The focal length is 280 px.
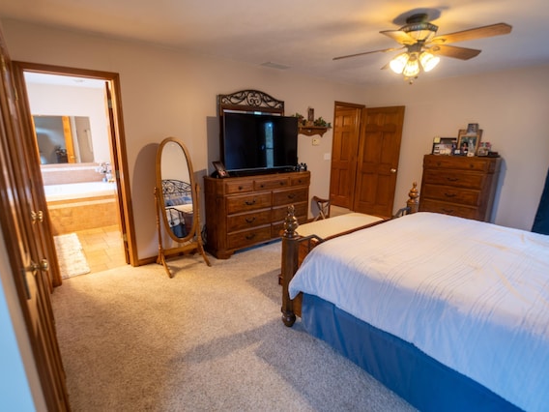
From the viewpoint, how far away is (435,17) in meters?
2.27

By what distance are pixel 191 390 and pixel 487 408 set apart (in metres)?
1.53

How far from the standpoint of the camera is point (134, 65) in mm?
2879

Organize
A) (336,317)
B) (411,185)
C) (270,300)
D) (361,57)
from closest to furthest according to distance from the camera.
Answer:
(336,317), (270,300), (361,57), (411,185)

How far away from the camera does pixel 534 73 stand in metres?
3.79

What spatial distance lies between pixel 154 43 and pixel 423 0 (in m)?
2.50

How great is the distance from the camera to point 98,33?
8.42ft

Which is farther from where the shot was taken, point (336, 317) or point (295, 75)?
point (295, 75)

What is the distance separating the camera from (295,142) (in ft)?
13.6

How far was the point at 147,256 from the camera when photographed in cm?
333

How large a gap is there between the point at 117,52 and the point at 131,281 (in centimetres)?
237

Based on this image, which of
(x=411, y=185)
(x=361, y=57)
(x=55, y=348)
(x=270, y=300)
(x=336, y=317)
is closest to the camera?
(x=55, y=348)

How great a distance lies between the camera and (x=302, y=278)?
6.56ft

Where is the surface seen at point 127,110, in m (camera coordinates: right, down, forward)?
(-1.57, -1.01, 2.91)

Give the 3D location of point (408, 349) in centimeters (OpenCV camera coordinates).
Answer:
(73, 79, 156)

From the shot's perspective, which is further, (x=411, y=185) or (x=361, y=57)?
(x=411, y=185)

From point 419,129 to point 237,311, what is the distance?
171 inches

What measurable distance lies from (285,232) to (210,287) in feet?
4.07

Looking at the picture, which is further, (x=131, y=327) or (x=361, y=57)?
(x=361, y=57)

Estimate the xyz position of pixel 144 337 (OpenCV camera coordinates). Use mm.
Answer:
(-1014, 1020, 2132)

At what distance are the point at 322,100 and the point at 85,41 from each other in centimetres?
331

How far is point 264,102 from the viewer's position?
155 inches

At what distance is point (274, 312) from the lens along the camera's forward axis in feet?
8.13
